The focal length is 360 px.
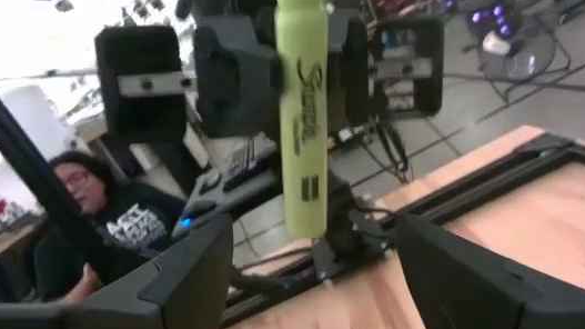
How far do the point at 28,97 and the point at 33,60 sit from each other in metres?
0.365

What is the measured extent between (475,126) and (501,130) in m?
0.260

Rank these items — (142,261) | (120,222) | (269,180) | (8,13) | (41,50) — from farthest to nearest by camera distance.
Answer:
(41,50), (8,13), (120,222), (269,180), (142,261)

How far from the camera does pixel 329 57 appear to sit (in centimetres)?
12.5

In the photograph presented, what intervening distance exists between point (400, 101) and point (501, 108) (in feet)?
10.032

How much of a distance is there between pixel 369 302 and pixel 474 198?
0.766 ft

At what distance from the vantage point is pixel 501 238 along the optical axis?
19.17 inches

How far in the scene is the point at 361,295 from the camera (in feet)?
1.721

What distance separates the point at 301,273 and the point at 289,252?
118 millimetres

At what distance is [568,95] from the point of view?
248.0 centimetres

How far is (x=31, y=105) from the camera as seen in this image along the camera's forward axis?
346.8 cm

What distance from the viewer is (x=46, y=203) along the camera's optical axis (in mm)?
533

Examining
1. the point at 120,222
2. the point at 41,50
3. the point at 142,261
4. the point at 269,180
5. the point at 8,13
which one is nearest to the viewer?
the point at 142,261

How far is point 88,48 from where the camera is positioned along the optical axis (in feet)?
12.248

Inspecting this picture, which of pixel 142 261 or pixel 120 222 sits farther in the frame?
pixel 120 222

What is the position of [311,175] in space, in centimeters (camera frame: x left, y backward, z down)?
(-0.7, -13.6, 0.4)

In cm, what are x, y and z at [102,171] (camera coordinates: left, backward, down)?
(73.2, -135.7, 2.8)

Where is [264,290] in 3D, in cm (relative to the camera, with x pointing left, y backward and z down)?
(4.7, -59.9, 21.0)

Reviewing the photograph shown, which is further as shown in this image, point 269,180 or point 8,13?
point 8,13

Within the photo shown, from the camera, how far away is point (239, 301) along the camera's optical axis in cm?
63.7

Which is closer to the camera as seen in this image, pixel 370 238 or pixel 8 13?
pixel 370 238

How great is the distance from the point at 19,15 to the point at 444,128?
3951mm

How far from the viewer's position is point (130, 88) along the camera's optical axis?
18.4 cm
